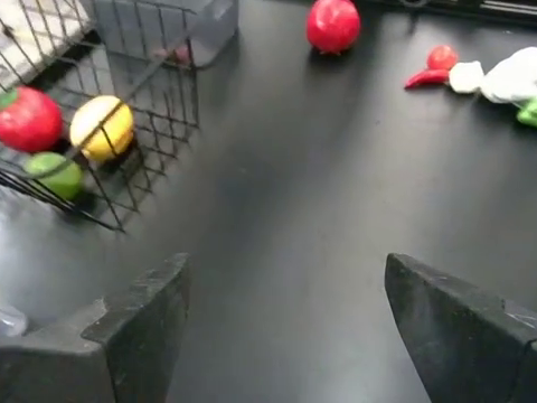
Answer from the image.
The horizontal direction the yellow lemon-shaped fruit at x=99, y=149 must move in the image to reach the red chili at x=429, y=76 is right.
Considering only the image's vertical axis, the way the red chili lies from the yellow lemon-shaped fruit at x=99, y=149 is up.
